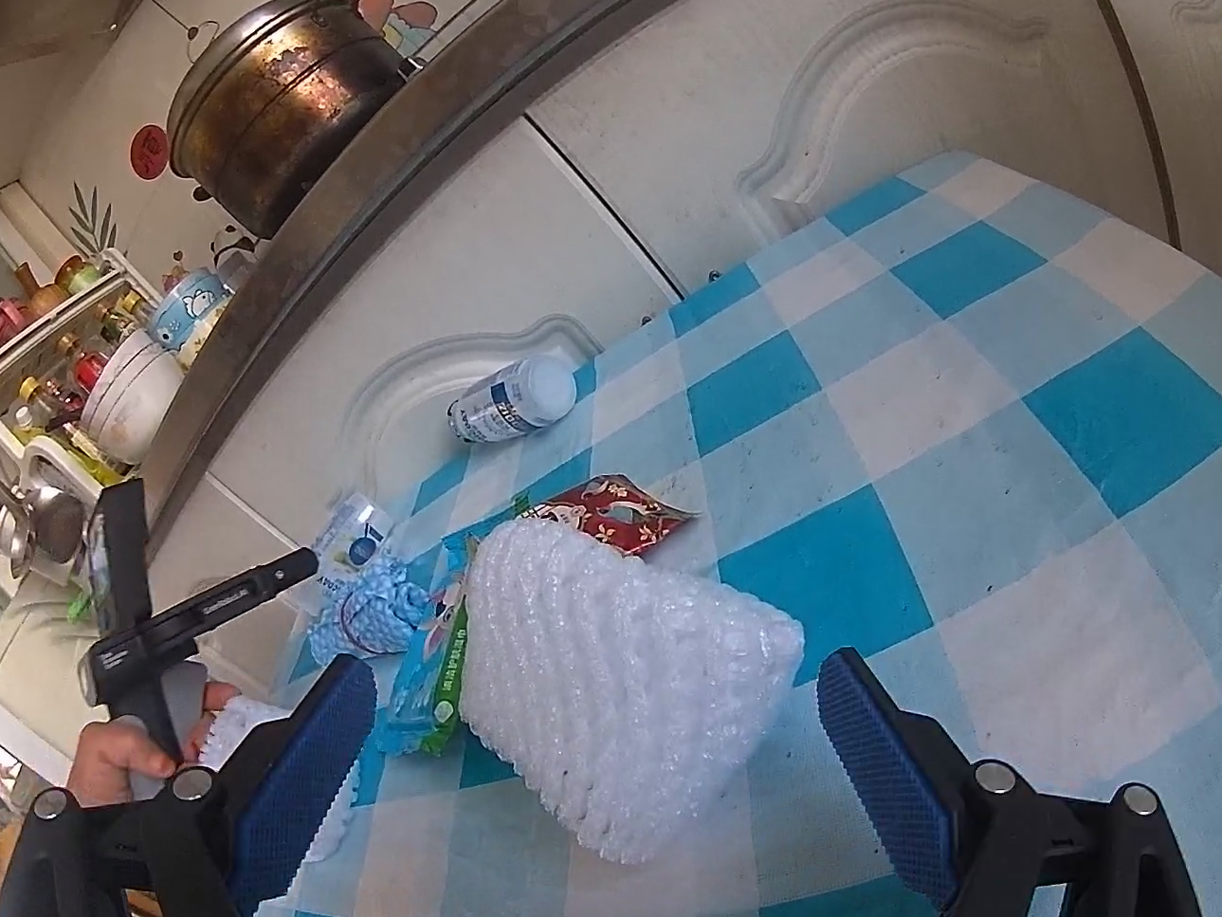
Question: Teleop here, how wide is the bottle @ column 521, row 399 so I can set the jaws? Use centimeters.
Answer: 4.0

Question: Which is closer: the large pot @ column 290, row 82, the bottle @ column 521, row 399?
Answer: bottle

